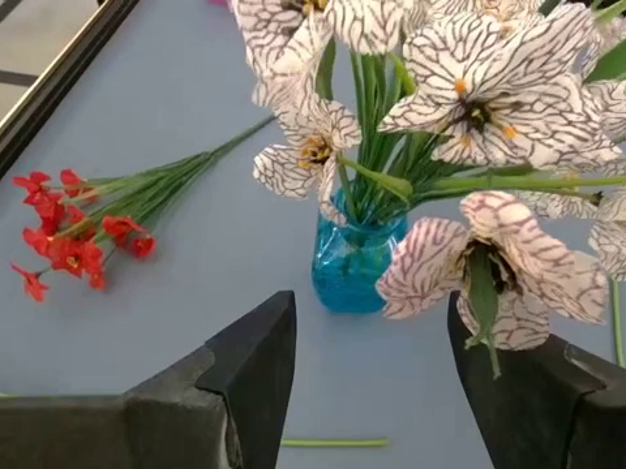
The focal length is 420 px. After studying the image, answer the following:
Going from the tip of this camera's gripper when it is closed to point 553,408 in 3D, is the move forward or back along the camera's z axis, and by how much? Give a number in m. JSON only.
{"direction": "back", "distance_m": 0.048}

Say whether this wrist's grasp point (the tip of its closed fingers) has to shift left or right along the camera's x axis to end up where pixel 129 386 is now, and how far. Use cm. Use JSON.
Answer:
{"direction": "left", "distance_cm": 15.4}

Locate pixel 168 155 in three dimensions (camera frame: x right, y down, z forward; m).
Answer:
(-0.152, -0.083, 0.454)

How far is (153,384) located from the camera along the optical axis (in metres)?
0.06

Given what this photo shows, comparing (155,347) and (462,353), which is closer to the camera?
(462,353)

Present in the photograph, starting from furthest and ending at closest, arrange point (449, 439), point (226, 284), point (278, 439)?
point (226, 284), point (449, 439), point (278, 439)

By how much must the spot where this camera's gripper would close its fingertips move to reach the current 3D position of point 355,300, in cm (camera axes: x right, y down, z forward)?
(1.8, 3.2, 22.5)

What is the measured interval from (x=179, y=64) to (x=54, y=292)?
31.8cm

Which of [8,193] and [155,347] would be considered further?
[8,193]

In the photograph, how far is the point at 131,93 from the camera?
0.51 metres

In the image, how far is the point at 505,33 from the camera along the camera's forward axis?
86 millimetres

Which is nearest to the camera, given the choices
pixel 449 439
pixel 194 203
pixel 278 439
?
pixel 278 439

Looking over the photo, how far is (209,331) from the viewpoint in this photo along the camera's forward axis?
34.9 centimetres

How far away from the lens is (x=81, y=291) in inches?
14.44

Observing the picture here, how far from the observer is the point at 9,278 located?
372 millimetres

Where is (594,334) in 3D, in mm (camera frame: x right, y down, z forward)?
(246, 87, 353)

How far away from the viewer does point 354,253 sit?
0.29 m

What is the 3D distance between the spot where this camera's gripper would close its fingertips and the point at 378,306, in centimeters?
24.6

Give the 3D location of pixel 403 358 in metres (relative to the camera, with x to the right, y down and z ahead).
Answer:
(0.074, 0.101, 0.339)

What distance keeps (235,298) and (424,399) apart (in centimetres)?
17.5

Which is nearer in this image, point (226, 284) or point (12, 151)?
point (226, 284)

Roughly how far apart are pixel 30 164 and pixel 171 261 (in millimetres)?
195

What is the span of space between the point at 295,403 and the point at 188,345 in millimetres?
97

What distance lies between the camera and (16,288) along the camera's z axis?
36.7 cm

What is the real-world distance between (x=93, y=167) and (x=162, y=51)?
20.0 centimetres

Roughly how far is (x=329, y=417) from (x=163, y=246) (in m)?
0.21

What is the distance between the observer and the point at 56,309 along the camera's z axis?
35.7 cm
